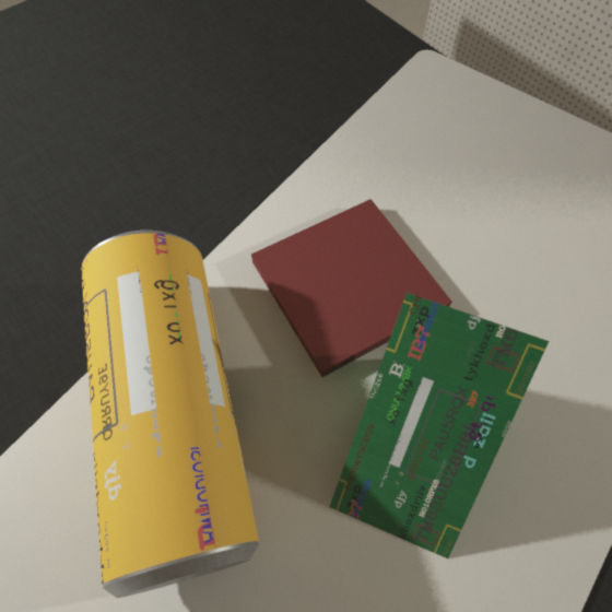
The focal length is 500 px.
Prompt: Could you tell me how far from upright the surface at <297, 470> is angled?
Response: Roughly 90°

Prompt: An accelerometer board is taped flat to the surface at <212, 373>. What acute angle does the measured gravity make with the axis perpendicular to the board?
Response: Roughly 61°

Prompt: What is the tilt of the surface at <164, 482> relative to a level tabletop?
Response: Roughly 7°

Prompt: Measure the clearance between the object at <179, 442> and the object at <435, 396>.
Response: Roughly 35 mm

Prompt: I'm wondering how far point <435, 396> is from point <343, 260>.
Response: Roughly 93 mm

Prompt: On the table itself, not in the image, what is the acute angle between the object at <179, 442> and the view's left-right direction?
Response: Roughly 75°

